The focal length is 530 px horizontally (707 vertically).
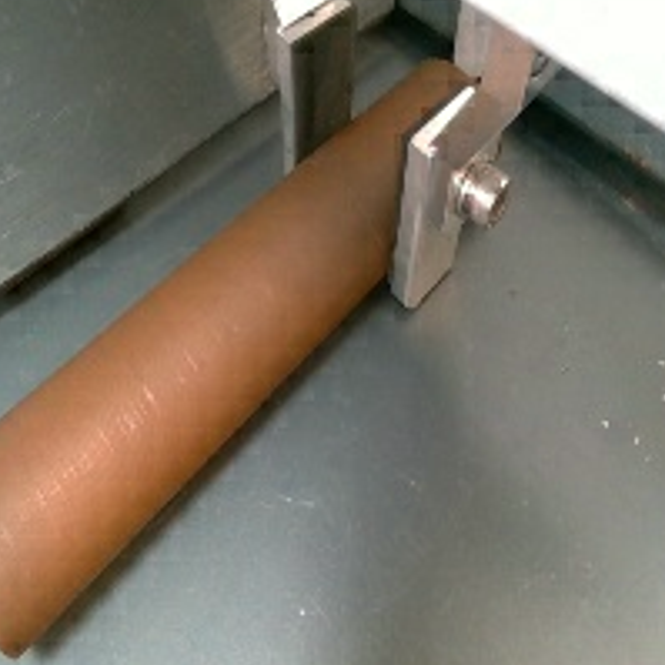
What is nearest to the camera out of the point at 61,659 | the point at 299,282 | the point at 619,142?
the point at 61,659

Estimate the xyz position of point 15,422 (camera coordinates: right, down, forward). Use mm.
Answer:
(-66, 14, 108)

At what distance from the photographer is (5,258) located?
0.460 feet

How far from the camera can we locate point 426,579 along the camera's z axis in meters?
0.109

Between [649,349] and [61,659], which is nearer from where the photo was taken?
[61,659]

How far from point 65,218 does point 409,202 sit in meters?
0.096

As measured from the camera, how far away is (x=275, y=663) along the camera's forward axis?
0.337 feet

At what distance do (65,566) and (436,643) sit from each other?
75 millimetres

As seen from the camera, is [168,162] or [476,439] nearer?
[476,439]

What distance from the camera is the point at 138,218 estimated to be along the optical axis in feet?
0.529

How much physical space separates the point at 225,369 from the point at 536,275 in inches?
3.45

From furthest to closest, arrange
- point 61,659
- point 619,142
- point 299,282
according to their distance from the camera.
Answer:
point 619,142 → point 299,282 → point 61,659

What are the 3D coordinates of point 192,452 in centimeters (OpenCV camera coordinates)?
(-3.2, 2.0, 11.8)

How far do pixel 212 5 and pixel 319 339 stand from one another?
0.301 ft

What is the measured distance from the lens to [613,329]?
13.7 centimetres

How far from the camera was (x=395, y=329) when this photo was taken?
5.48 inches

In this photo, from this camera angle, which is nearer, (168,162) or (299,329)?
(299,329)

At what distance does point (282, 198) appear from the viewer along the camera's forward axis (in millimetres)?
136

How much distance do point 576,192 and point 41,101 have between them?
0.158 metres

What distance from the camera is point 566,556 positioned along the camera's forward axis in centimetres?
11.0

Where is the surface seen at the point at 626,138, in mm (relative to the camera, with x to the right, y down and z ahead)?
(86, -42, 151)

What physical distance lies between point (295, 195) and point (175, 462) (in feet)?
0.190

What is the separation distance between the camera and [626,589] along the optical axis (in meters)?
0.107
